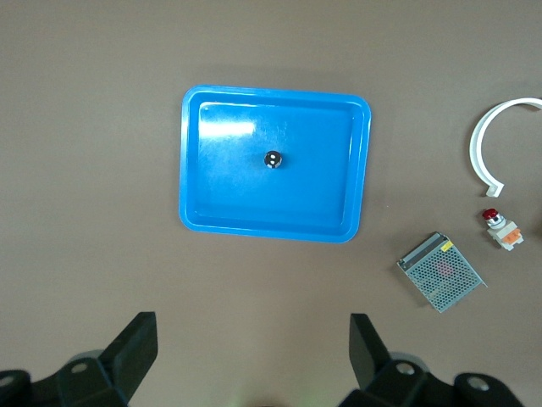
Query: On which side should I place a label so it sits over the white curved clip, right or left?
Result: right
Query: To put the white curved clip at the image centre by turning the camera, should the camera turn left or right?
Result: right
